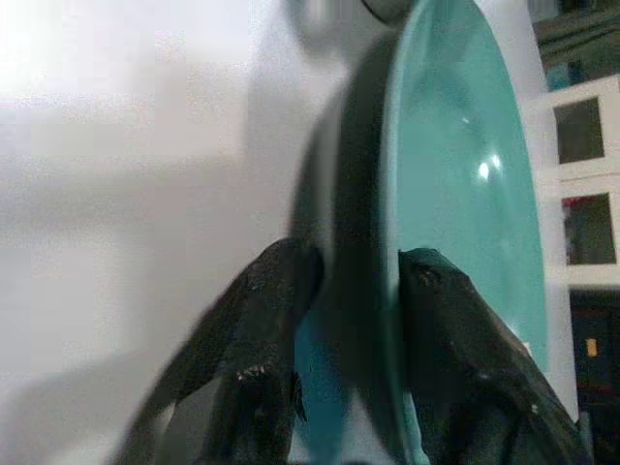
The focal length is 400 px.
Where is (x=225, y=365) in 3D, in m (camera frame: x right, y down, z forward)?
(-0.014, 0.021, 0.062)

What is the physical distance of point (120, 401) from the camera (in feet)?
0.236

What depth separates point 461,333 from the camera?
0.066 metres

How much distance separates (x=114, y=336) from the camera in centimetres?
7.2

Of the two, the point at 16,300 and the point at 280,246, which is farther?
the point at 280,246

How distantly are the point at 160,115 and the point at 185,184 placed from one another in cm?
1.5

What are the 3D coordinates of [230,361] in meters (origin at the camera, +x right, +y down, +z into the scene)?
(-0.013, 0.020, 0.062)

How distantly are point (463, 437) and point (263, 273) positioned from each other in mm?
47

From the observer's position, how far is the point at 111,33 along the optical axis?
0.077 m

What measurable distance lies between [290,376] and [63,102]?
2.46 inches

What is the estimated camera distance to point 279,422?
0.218ft

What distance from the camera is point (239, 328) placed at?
0.069m

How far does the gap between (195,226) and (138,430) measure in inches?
1.62

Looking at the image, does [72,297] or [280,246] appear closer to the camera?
[72,297]

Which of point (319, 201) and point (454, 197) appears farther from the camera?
point (454, 197)

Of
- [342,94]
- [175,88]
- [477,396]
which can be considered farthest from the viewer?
[342,94]

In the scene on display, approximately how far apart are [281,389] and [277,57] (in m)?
0.090

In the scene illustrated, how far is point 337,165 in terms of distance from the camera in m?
0.124

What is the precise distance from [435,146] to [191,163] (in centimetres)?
12.8

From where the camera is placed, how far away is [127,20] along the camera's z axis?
79 mm

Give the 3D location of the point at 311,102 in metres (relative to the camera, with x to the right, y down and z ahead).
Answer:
(0.000, -0.040, 0.121)

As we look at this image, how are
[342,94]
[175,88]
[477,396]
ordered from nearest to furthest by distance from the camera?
[477,396]
[175,88]
[342,94]

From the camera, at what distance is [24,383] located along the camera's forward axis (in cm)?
6.2
